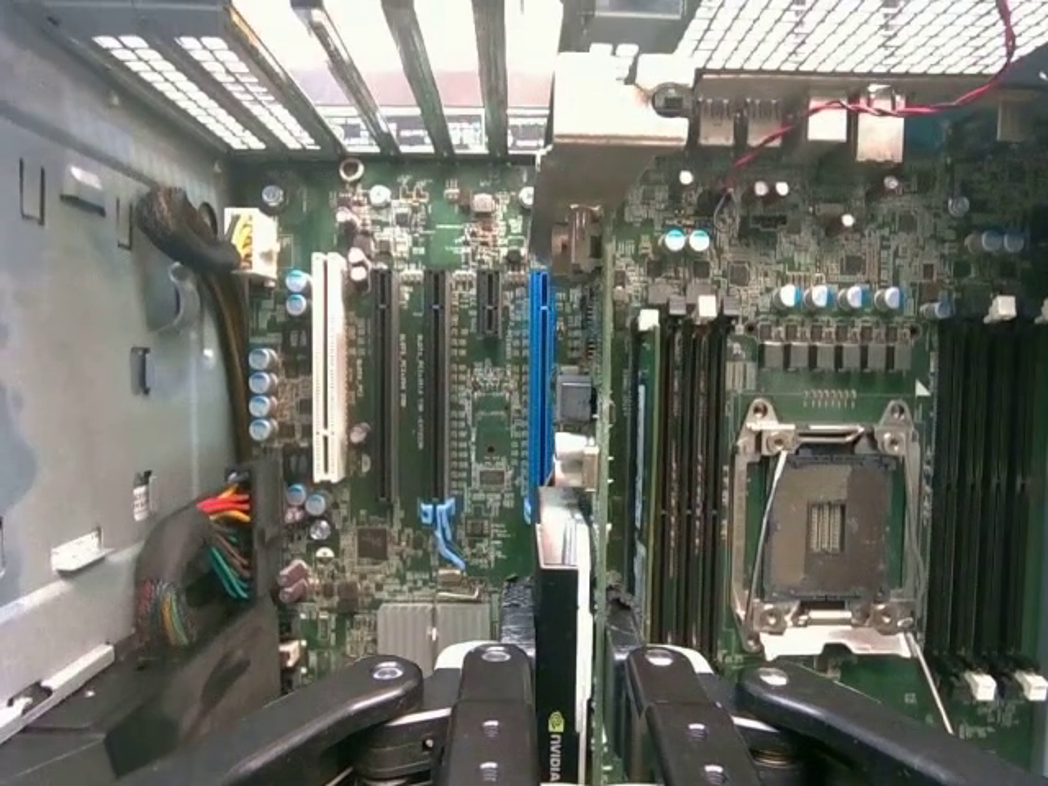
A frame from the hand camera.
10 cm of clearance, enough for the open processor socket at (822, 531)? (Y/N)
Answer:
Y
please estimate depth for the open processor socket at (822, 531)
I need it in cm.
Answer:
It's about 25.8 cm away.
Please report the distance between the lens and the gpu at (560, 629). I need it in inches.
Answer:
Looks like 4.7 in.
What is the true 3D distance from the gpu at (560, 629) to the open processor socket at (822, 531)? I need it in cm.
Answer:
About 18.0 cm.
